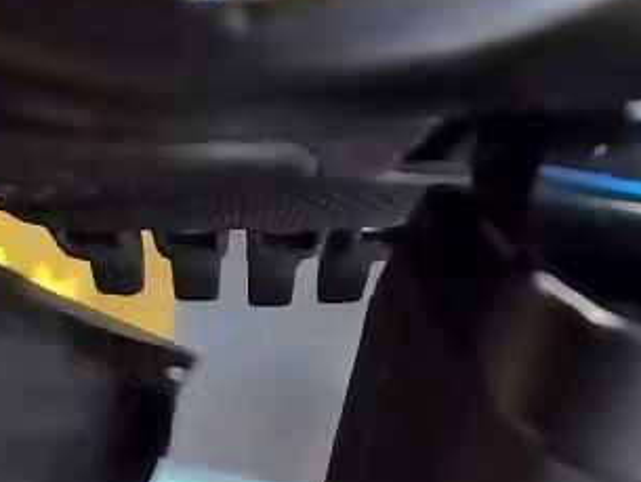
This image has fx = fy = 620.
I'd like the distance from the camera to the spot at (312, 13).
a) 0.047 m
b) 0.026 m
a

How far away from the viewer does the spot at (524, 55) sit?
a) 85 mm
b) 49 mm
b

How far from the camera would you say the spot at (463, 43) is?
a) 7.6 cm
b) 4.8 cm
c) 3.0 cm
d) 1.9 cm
b

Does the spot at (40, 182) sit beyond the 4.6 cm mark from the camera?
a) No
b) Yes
b

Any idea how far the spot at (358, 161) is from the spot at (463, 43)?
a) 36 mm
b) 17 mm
b

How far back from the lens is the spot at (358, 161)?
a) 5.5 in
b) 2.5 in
b

